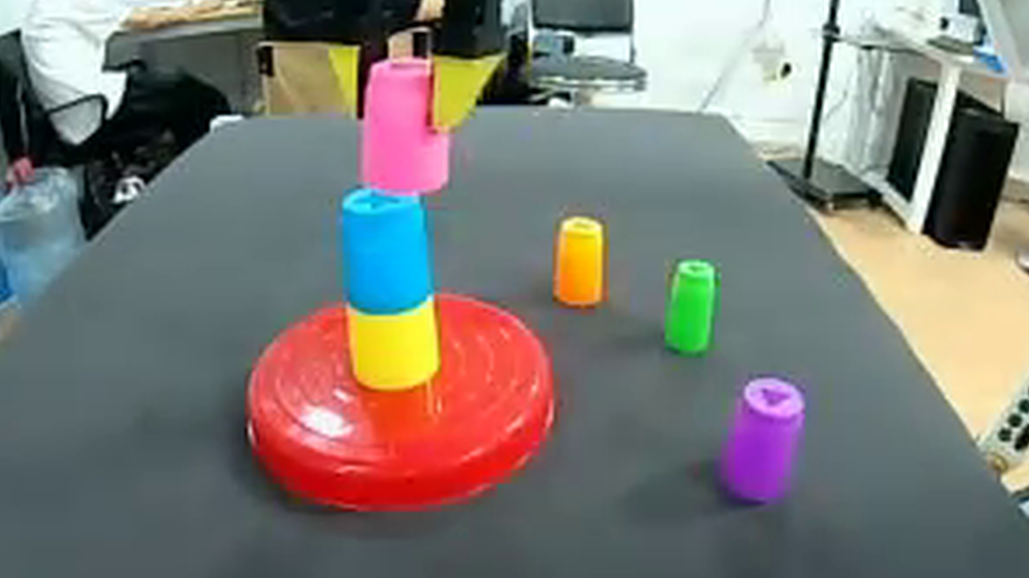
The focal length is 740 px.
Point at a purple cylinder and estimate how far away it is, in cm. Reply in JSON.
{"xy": [761, 439], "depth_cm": 34.0}
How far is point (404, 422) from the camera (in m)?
0.363
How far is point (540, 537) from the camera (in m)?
0.336
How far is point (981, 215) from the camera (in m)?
1.982
